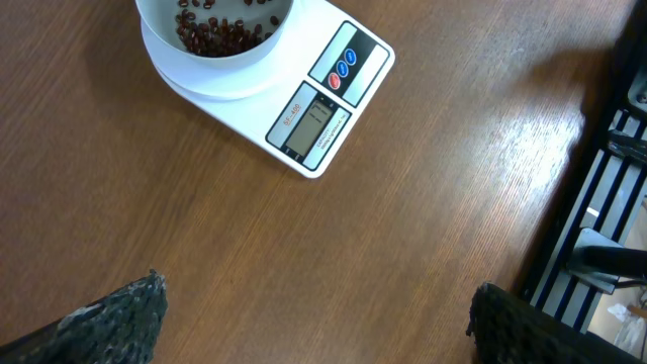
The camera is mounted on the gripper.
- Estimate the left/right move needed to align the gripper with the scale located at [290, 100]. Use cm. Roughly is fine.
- It comes to 3 cm left.
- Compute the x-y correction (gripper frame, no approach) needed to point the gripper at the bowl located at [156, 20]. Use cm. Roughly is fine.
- It's 13 cm left and 7 cm up in the gripper's frame.
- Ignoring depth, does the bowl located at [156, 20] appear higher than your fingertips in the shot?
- Yes.
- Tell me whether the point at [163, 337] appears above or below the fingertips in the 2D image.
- In the 2D image, the point at [163, 337] is below the fingertips.
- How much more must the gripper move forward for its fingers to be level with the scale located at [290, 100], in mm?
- Approx. 236 mm.
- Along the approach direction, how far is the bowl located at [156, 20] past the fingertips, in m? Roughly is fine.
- Approx. 0.21 m.
